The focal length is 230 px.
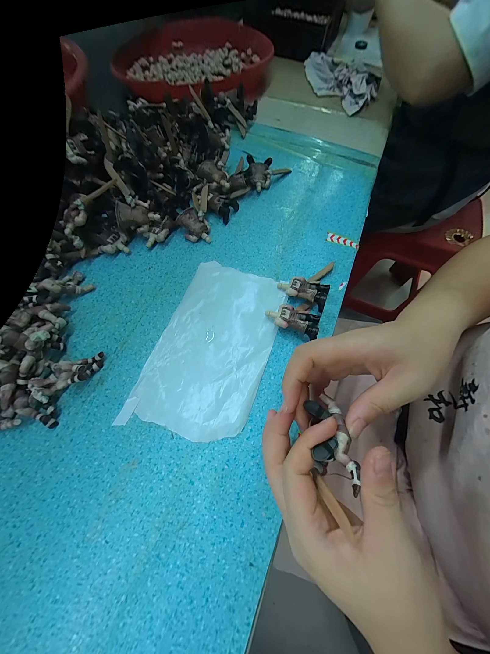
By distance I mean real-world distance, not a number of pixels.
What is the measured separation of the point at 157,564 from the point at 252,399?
5.82 inches

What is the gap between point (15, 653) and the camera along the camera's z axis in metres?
0.159

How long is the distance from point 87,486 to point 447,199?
33.00 inches

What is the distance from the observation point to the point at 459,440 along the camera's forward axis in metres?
0.183

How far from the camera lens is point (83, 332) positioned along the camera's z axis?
0.252m

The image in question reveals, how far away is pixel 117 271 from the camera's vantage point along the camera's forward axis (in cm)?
28.4

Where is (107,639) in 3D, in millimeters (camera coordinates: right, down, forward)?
(-99, 224, 164)

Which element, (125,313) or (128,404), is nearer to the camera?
(128,404)

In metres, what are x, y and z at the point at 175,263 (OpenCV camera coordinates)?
(-0.090, -0.082, 0.293)

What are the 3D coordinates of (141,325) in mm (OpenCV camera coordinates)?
(-117, -1, 259)

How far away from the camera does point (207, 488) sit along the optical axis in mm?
201

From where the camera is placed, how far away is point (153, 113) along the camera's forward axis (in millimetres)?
358

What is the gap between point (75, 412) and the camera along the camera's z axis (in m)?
0.221

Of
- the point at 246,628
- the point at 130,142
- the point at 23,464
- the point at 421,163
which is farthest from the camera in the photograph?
the point at 421,163

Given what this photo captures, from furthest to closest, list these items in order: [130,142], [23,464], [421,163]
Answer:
[421,163] → [130,142] → [23,464]

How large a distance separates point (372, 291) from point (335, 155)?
3.334 ft

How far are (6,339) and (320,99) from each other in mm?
614

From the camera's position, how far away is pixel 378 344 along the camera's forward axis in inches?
6.19

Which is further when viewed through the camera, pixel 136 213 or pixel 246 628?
pixel 136 213

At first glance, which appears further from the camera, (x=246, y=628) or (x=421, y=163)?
(x=421, y=163)

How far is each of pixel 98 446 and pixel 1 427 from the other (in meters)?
0.084

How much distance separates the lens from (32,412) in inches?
8.26

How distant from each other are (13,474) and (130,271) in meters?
0.223
